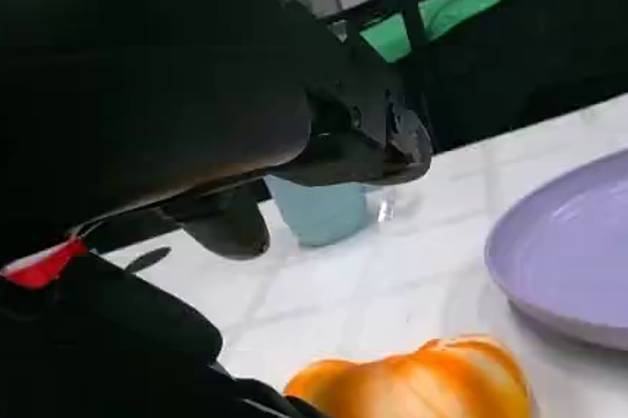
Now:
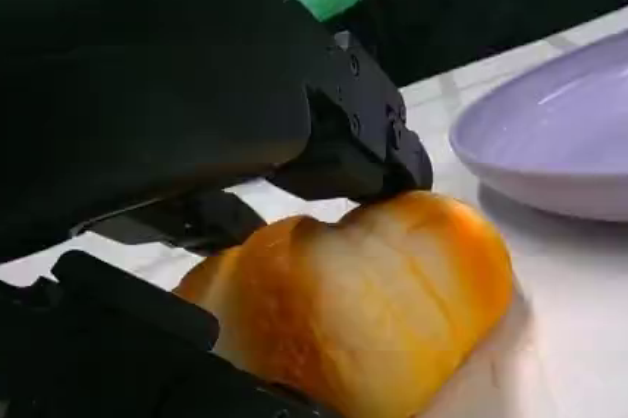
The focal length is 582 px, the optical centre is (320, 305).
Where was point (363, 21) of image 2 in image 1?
[410, 66]
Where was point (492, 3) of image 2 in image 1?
[533, 54]
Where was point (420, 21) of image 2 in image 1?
[465, 69]
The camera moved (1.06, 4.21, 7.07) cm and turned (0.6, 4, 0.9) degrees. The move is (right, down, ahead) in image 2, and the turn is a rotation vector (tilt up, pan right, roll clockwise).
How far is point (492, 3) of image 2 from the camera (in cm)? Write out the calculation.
Match in image 1: (533, 54)
Lens distortion: small
With the camera's turn undone = (533, 54) rotated by (-0.6, -4, -0.9) degrees = (483, 64)
Parallax in y = 64 − 3 = 61 px
Pixels from centre = 64 − 305 = -241 px
Depth = (focal length × move down − pixels from centre × move ahead) / parallax = (582 × 4.21 − (-241) × 7.07) / 61 = (2450.22 − (-1703.87)) / 61 = 4154.09 / 61 = 68.1 cm
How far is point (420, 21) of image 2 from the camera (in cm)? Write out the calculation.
Match in image 1: (465, 69)
Lens distortion: small
With the camera's turn undone = (465, 69) rotated by (-0.6, -4, -0.9) degrees = (418, 78)
Parallax in y = 78 − 21 = 57 px
Pixels from centre = 78 − 305 = -227 px
Depth = (focal length × move down − pixels from centre × move ahead) / parallax = (582 × 4.21 − (-227) × 7.07) / 57 = (2450.22 − (-1604.89)) / 57 = 4055.11 / 57 = 71.1 cm
